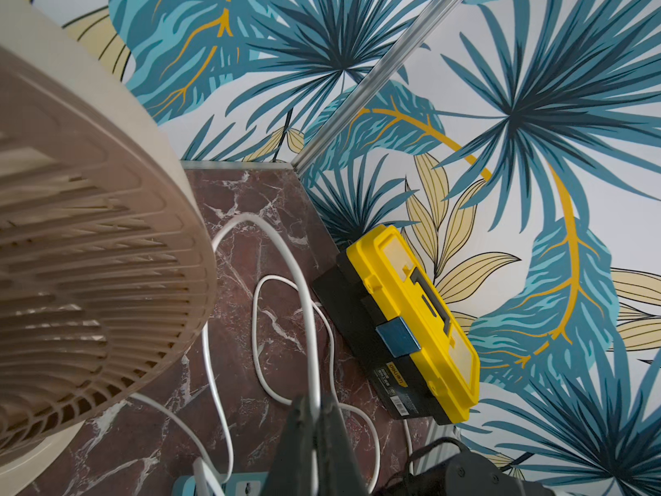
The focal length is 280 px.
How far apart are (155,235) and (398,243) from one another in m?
0.548

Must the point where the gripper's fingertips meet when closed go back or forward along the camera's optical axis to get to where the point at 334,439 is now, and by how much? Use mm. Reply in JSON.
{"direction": "back", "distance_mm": 23}

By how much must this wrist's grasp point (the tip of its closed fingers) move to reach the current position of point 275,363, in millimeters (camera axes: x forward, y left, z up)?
(367, 88, -132)

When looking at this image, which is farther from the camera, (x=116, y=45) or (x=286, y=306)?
(x=286, y=306)

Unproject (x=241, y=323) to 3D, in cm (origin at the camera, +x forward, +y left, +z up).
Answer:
(45.0, 14.9, -11.6)

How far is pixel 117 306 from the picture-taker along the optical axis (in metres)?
0.111

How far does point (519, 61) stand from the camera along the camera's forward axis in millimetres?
550

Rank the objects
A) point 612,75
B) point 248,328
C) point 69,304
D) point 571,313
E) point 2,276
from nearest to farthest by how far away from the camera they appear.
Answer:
point 2,276 → point 69,304 → point 248,328 → point 612,75 → point 571,313

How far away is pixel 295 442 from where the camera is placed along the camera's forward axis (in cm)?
7.1

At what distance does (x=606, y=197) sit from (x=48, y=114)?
725 millimetres

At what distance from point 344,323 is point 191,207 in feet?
1.698

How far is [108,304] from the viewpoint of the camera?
108 mm

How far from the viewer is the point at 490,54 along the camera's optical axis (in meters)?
0.571

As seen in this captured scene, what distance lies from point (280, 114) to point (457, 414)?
65.7cm

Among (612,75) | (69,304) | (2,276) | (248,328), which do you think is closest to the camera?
(2,276)

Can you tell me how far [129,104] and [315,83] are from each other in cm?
58.7

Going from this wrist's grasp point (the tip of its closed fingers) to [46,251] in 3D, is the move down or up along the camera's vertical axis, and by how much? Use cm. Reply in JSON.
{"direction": "up", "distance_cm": 4.9}

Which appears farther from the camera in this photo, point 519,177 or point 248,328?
point 519,177

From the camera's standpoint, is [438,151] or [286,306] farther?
[438,151]

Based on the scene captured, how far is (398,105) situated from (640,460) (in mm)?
834

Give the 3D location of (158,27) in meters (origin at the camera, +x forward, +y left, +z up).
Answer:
(0.325, 0.212, 0.253)

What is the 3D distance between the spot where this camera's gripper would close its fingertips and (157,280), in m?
0.079

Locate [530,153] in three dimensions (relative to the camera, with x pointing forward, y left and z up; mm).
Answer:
(568, -387, 173)

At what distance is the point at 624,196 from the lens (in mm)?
514

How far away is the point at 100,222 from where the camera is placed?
8.3cm

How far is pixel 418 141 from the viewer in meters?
0.668

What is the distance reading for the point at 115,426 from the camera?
286mm
